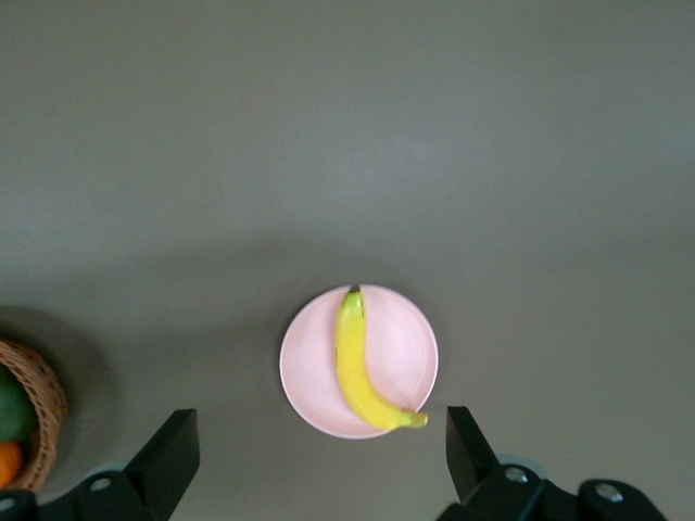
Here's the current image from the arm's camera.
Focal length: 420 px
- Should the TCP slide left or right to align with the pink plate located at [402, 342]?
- right
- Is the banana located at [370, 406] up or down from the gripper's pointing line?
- down
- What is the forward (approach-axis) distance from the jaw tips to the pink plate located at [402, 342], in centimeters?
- 37.1 centimeters
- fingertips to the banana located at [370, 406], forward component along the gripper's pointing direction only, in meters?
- 0.336 meters
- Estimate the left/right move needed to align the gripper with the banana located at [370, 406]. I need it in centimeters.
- 3.9 centimeters right
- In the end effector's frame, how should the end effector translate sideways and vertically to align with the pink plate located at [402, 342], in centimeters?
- 8.2 centimeters right / 8.7 centimeters down
